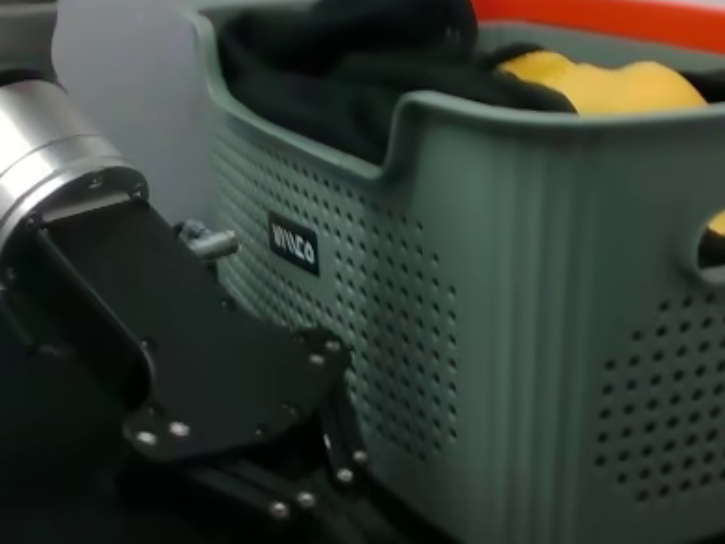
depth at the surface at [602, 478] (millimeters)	422
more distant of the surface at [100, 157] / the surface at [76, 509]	surface at [76, 509]
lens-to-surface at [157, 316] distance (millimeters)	351
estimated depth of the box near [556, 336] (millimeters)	392
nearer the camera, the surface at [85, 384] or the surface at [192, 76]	surface at [85, 384]
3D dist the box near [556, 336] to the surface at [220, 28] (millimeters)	283
